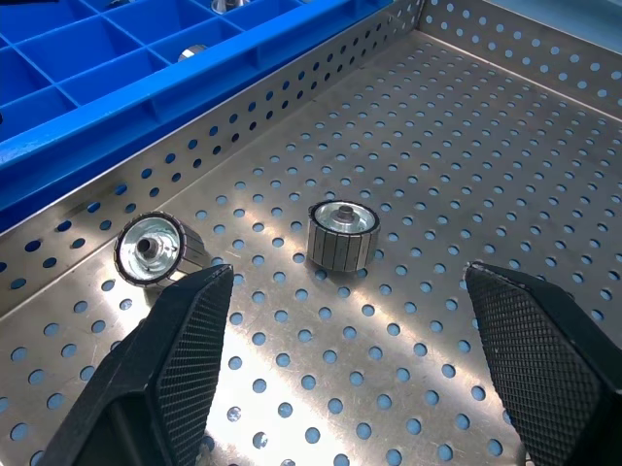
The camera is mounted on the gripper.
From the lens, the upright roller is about 7.5 in away.
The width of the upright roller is 1.3 in.
